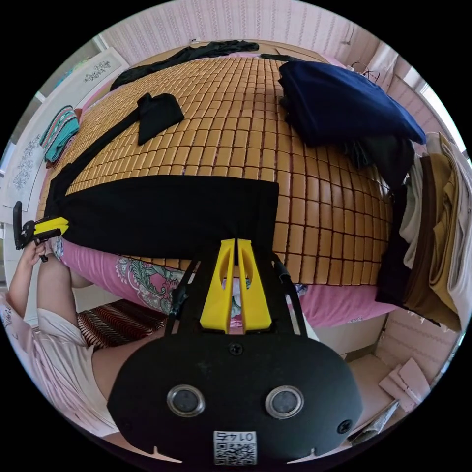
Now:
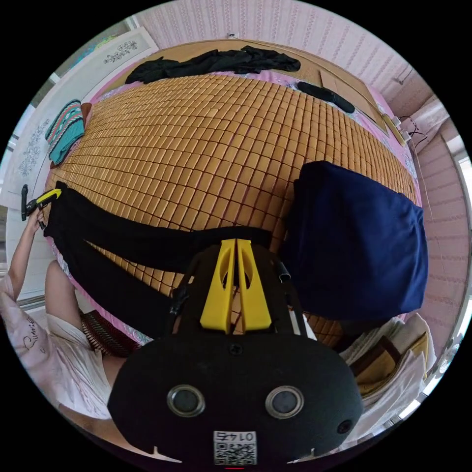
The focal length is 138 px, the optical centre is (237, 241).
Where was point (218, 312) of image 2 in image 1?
on the gripper
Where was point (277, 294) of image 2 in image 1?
on the gripper
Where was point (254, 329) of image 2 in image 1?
on the gripper
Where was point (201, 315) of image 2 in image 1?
on the gripper
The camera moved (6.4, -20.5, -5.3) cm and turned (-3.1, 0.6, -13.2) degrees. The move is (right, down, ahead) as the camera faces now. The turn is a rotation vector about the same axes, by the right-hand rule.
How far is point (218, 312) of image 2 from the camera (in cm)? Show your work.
In image 1: it moves with the camera, so can't triangulate
Depth ≈ 6.2 cm
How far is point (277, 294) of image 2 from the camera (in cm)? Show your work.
In image 1: it moves with the camera, so can't triangulate
Depth ≈ 7.1 cm
